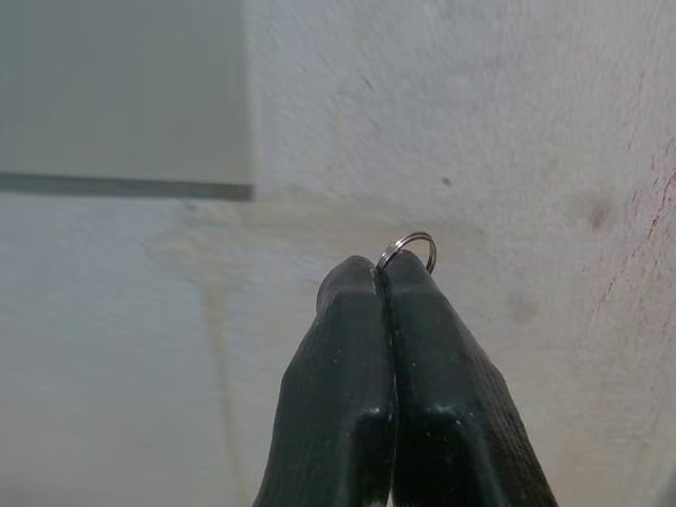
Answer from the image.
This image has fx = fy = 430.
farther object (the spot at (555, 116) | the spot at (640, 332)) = The spot at (640, 332).
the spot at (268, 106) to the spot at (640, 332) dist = 250 millimetres.
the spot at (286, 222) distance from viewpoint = 246 millimetres.
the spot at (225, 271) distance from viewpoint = 264 millimetres.
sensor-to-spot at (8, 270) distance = 282 millimetres.
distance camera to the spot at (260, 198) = 241 millimetres.
